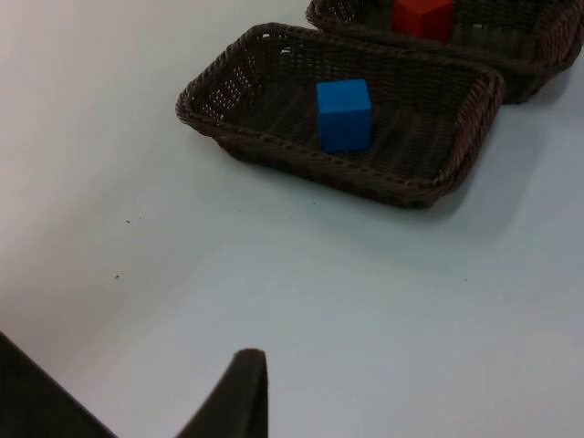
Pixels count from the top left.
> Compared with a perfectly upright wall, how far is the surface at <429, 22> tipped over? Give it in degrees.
1
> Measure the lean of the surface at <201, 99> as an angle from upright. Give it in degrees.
19
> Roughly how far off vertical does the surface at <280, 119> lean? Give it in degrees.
89
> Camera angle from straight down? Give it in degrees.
43
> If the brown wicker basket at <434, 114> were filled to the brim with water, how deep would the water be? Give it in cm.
5.0
